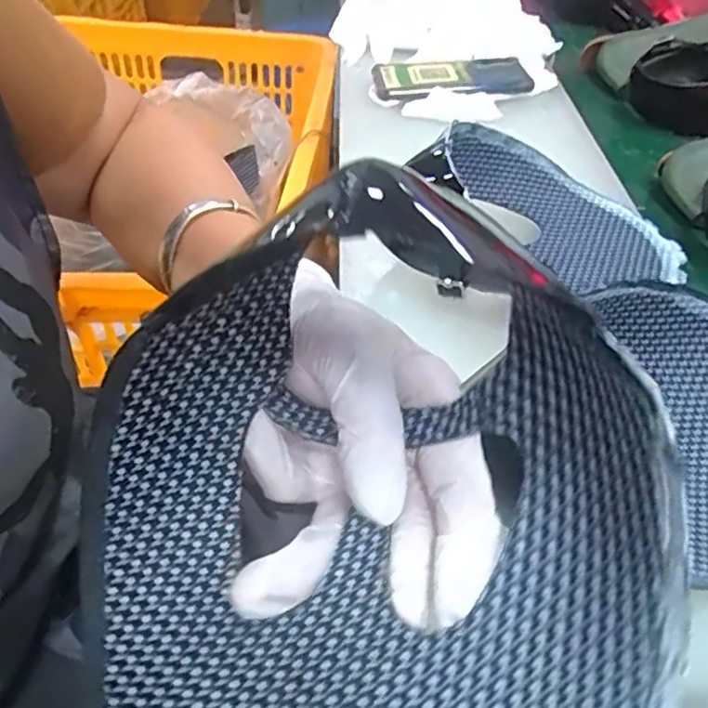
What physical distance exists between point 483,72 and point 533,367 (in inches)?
23.35

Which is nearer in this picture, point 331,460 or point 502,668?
point 502,668

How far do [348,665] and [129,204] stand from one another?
260 millimetres

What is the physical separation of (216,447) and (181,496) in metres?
0.019

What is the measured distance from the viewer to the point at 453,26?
783 mm

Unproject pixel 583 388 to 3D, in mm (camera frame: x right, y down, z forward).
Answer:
(60, 9, 166)

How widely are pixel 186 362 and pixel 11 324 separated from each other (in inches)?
4.00

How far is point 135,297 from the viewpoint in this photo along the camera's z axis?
1.606 ft

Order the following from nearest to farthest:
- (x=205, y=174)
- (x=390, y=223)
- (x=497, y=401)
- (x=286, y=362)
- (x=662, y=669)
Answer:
(x=662, y=669)
(x=497, y=401)
(x=286, y=362)
(x=205, y=174)
(x=390, y=223)

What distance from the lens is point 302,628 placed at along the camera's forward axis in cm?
18.9

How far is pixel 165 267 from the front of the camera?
0.306m

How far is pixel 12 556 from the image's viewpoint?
25.6 centimetres

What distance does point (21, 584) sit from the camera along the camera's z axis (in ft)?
0.856

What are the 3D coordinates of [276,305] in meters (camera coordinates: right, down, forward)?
(-0.025, -0.016, 0.207)

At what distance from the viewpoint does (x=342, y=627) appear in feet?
0.610

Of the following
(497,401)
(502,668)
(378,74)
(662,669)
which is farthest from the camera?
(378,74)

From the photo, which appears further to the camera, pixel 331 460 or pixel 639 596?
pixel 331 460

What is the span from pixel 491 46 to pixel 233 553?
732mm

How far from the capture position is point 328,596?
7.59 inches

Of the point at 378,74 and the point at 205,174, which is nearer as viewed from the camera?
the point at 205,174

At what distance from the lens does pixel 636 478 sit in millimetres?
150

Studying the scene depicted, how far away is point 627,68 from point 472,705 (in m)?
0.826

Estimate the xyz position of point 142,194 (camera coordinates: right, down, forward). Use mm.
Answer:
(-111, -84, 331)
